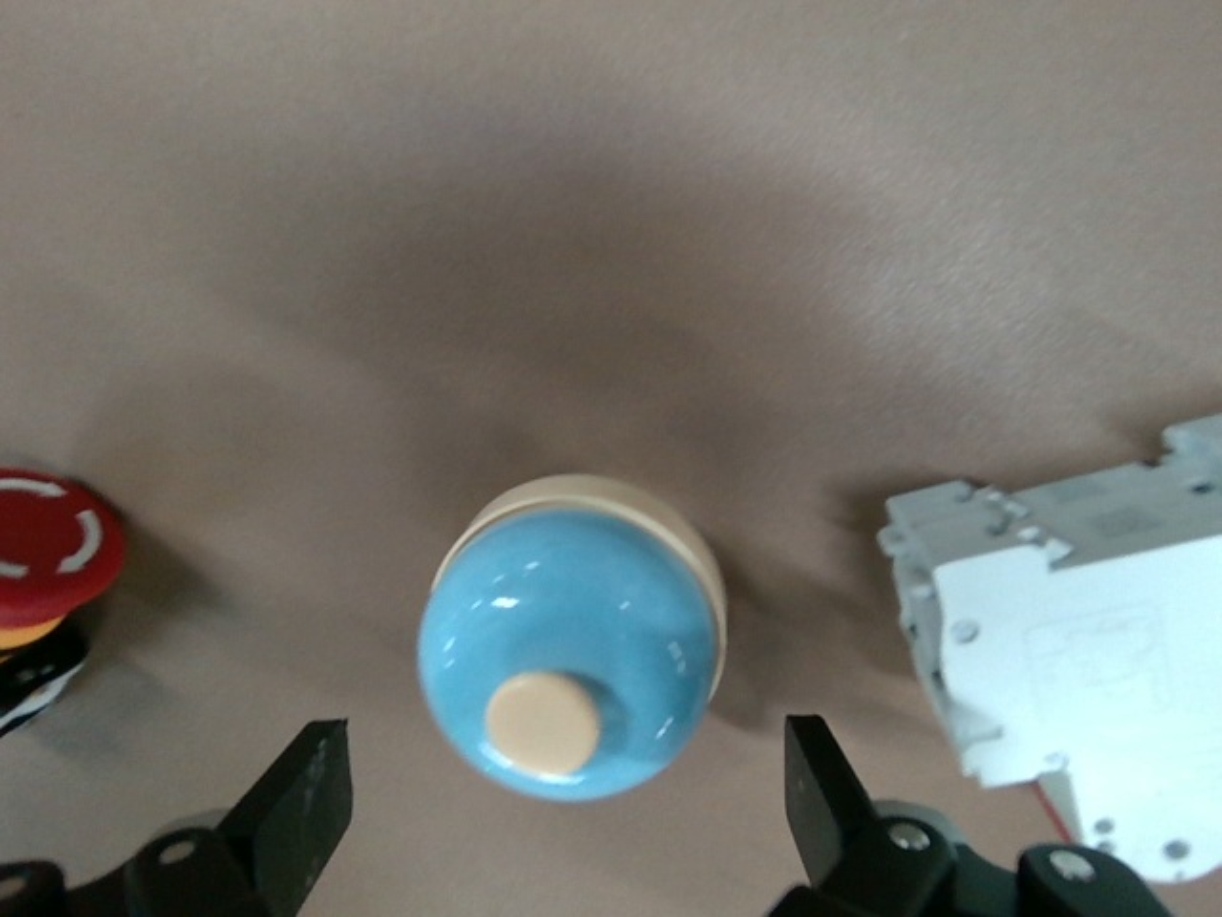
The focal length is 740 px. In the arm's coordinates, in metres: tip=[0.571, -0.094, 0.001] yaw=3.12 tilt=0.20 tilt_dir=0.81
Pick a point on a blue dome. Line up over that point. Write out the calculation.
Blue dome: pixel (575, 593)
Going straight down, the gripper lands at: (569, 721)
Gap right in the picture ~ 0.008 m
Gap up in the picture ~ 0.047 m
Picture right, in the arm's axes = (cos(yaw), sin(yaw)) = (cos(3.12), sin(3.12)) = (-1.000, 0.022)
Picture up, in the arm's axes = (-sin(yaw), cos(yaw)) = (-0.022, -1.000)
Move = gap right * picture right + gap up * picture up = 0.008 * (-1.000, 0.022) + 0.047 * (-0.022, -1.000) = (-0.009, -0.047) m
New position = tip + move = (0.571, -0.094) + (-0.009, -0.047) = (0.562, -0.141) m
Distance to move = sqrt((-0.009)**2 + (-0.047)**2) = 0.048 m
Lined up already (within 0.02 m)? 0.048 >= 0.02, so no
